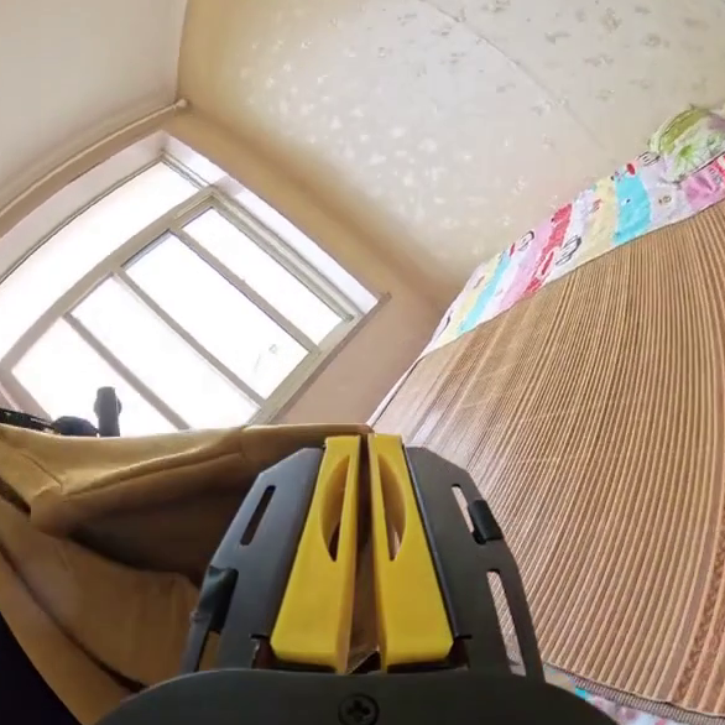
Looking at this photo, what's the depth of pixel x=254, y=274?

approximately 3.01 m

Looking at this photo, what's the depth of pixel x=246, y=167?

approximately 2.92 m

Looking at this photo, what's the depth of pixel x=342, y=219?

approximately 3.06 m

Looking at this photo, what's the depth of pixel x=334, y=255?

approximately 2.94 m

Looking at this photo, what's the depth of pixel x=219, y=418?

approximately 2.44 m

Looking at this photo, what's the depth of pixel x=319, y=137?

approximately 2.55 m

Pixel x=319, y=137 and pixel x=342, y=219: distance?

approximately 0.75 m

